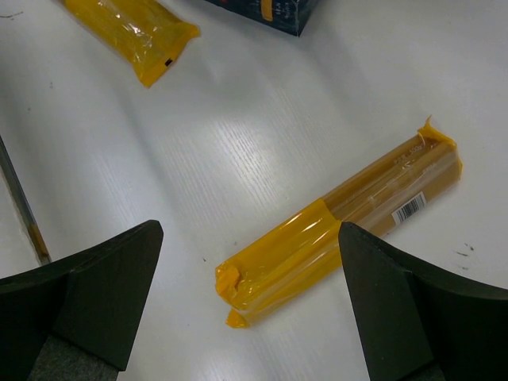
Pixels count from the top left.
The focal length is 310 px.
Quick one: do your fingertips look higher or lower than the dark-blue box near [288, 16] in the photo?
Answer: Lower
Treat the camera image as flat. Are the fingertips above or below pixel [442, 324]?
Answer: Above
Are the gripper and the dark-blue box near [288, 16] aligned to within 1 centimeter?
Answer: No
